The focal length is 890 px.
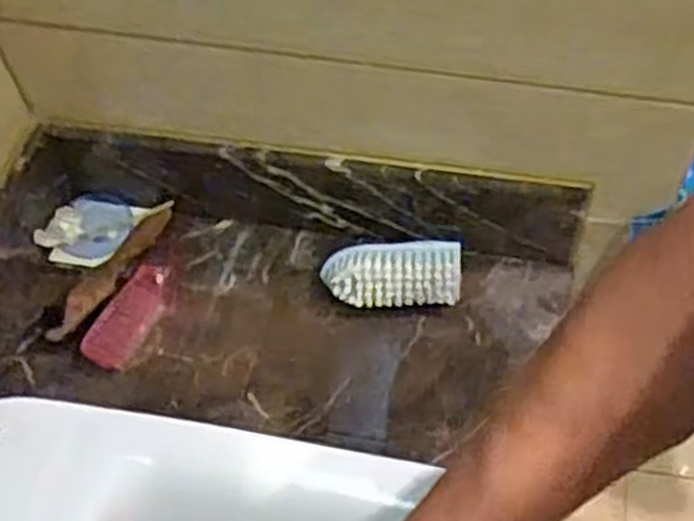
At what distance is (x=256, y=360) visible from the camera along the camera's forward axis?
83.0 cm

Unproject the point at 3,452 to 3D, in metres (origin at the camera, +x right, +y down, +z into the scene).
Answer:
(-0.254, 0.143, 0.673)

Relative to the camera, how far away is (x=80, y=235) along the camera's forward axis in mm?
896

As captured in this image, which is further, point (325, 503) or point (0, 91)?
point (0, 91)

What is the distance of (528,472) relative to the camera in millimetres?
393

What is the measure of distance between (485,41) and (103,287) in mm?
424

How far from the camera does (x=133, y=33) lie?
753 millimetres

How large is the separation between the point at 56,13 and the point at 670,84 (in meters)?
0.503

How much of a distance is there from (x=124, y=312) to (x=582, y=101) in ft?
1.473

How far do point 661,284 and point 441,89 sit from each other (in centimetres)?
37.8

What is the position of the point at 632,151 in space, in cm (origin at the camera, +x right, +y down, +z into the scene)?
(25.7, -9.8, 78.5)

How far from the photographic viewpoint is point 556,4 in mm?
652

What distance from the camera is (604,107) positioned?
0.725 meters

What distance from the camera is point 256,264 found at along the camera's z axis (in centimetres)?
89.1

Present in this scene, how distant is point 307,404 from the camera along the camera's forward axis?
80.7 cm

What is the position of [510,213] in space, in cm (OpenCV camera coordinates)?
(15.6, -4.4, 83.3)

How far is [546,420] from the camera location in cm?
39.5

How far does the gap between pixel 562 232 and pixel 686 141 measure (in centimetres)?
14.4

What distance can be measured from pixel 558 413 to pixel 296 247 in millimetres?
524

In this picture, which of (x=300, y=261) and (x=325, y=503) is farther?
(x=300, y=261)
